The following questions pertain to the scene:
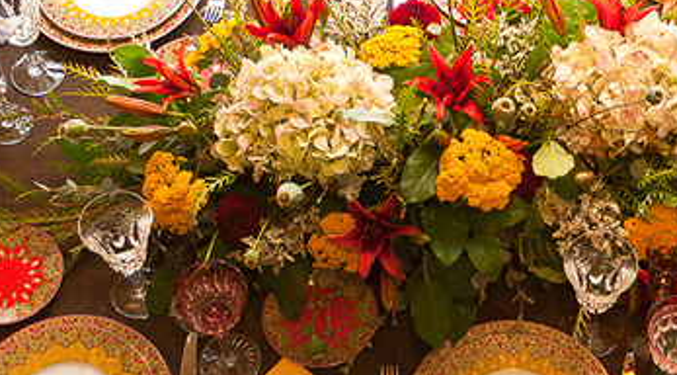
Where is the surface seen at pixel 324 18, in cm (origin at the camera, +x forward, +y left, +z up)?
(186, 2, 31)

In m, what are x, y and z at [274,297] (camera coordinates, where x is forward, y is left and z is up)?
(1.81, 0.12, -0.20)

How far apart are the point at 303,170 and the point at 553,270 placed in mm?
475

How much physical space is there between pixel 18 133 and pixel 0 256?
28 centimetres

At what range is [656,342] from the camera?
1.62 meters

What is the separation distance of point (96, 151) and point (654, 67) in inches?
40.8

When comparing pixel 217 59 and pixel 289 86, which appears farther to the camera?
pixel 217 59

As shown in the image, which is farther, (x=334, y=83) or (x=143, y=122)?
(x=143, y=122)

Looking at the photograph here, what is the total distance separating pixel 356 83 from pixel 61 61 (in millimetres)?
822

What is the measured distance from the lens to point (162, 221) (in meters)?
1.74

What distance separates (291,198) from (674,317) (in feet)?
2.32

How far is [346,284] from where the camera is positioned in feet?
5.92

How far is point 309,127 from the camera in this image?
158cm

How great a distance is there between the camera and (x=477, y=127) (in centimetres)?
162

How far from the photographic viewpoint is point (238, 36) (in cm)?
185

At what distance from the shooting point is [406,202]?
63.7 inches

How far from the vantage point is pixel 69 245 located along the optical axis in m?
1.94

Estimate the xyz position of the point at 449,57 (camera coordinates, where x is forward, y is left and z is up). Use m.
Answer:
(1.75, -0.20, 0.23)

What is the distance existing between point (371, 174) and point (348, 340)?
305mm

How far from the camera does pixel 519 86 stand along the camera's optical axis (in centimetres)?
164

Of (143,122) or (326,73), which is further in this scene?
(143,122)
